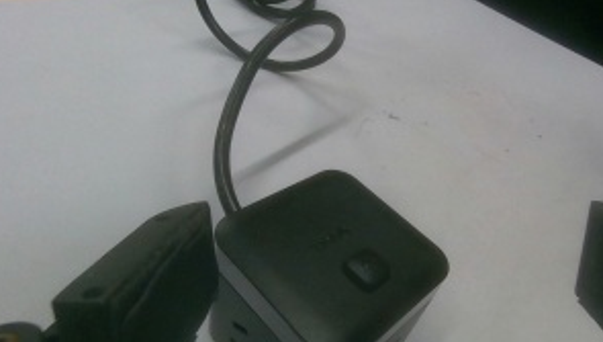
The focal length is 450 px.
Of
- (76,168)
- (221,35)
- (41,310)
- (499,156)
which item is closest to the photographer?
(41,310)

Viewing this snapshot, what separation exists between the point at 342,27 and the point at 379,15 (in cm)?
20.7

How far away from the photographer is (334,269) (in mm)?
132

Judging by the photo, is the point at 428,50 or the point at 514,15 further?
the point at 514,15

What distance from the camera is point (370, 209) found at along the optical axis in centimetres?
15.4

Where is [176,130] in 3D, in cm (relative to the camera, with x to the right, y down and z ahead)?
(-6.8, -2.2, 25.9)

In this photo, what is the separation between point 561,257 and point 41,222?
0.262 m

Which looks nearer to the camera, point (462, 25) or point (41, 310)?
point (41, 310)

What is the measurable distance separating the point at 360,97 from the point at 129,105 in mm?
152

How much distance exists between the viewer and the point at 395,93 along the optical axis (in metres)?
0.338

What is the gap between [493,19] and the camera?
517 millimetres

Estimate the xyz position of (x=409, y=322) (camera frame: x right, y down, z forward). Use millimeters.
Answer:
(36, 51, 143)

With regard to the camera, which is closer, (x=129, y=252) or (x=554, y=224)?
(x=129, y=252)

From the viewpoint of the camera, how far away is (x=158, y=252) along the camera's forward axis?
6.9cm

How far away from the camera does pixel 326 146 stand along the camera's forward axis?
10.76 inches

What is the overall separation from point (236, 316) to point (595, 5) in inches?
26.53

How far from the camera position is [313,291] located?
12.5 cm

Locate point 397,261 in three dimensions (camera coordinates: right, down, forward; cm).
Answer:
(3.1, 2.9, 13.8)

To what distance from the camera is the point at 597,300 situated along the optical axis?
0.082 metres

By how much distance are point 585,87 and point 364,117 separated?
278mm

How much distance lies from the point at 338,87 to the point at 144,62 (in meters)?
0.130

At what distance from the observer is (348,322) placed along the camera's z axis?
0.119m

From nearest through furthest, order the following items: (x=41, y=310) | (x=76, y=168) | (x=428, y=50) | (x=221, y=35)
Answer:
(x=41, y=310), (x=76, y=168), (x=221, y=35), (x=428, y=50)
